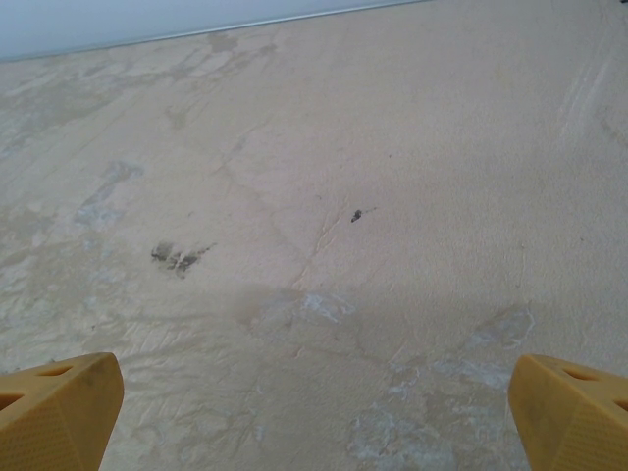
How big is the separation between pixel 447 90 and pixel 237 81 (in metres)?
0.162

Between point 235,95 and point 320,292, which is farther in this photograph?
point 235,95

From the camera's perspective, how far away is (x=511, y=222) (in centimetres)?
19.1

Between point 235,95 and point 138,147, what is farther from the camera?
point 235,95

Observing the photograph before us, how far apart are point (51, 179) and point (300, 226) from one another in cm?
18.7

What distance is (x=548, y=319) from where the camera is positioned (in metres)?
0.158

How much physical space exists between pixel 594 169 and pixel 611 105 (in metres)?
0.061

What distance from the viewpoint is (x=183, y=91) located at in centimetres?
31.3

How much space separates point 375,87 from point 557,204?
14.6cm

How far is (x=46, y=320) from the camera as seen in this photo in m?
0.194

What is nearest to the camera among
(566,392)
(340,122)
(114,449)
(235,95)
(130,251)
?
(566,392)

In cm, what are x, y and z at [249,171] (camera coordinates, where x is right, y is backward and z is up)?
(-3.9, -24.2, 3.9)

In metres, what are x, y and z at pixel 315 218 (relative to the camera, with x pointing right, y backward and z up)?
(0.002, -0.210, 0.008)

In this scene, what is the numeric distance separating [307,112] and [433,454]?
21.7cm

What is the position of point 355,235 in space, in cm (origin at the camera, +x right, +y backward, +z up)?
(2.3, -19.9, -0.1)

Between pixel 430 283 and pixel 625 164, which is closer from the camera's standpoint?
pixel 430 283

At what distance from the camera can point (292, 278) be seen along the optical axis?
0.189 metres

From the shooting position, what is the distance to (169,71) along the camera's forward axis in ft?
1.114

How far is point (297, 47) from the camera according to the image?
33.2 centimetres

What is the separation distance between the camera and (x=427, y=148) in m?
0.232

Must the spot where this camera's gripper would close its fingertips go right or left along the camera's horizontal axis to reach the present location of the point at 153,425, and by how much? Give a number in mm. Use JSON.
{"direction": "left", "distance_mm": 65}

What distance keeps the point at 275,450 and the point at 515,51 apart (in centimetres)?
30.3

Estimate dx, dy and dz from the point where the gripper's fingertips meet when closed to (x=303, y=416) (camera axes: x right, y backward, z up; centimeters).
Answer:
(-0.4, -5.5, -3.7)

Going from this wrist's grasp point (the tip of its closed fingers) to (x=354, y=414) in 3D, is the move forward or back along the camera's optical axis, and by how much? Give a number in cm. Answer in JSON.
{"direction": "forward", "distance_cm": 5.3}

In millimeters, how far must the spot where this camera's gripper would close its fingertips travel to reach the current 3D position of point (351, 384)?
67

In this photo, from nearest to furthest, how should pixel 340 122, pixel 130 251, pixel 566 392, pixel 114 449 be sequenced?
pixel 566 392 < pixel 114 449 < pixel 130 251 < pixel 340 122

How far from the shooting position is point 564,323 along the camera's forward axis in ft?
0.514
